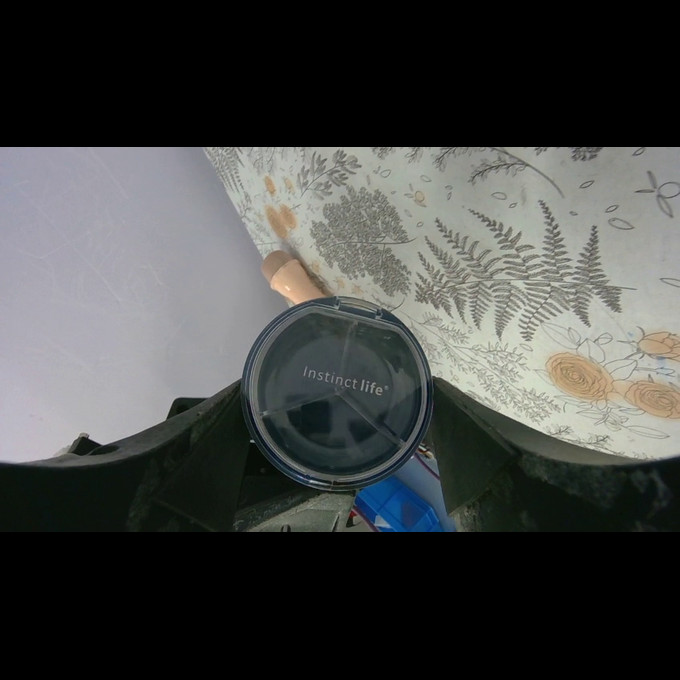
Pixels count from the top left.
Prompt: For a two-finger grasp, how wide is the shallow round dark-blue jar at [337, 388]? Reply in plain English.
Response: Somewhere near 71 mm.

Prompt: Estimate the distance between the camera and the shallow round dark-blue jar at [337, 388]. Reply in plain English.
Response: The camera is 135 mm from the shallow round dark-blue jar at [337, 388].

